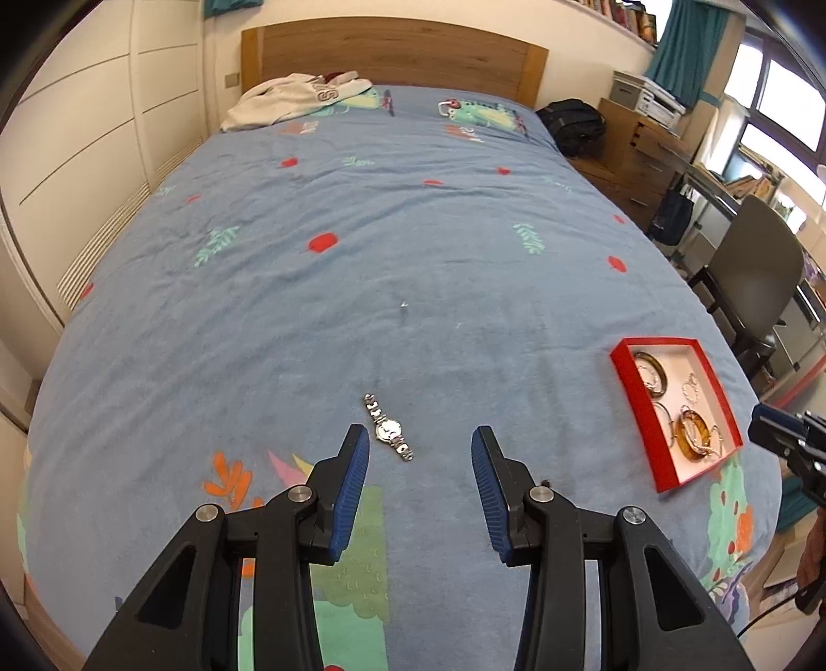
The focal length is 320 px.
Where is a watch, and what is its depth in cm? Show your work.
Pixel: (388, 429)
Edge pixels: (366, 407), (413, 457)
Size in the image = sqrt((413 - 366)^2 + (457 - 407)^2) = 69 px
Physical size: about 6.4 cm
Depth = focal length * physical size / size in the image = 320 * 6.4 / 69 = 29.7 cm
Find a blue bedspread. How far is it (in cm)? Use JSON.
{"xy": [411, 248], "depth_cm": 44.8}
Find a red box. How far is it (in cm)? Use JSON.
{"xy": [672, 469], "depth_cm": 25.2}
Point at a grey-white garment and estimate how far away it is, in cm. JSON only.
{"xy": [290, 96], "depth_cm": 86.0}
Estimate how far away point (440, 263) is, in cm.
43.4
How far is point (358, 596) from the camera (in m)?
0.199
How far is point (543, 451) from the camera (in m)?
0.291
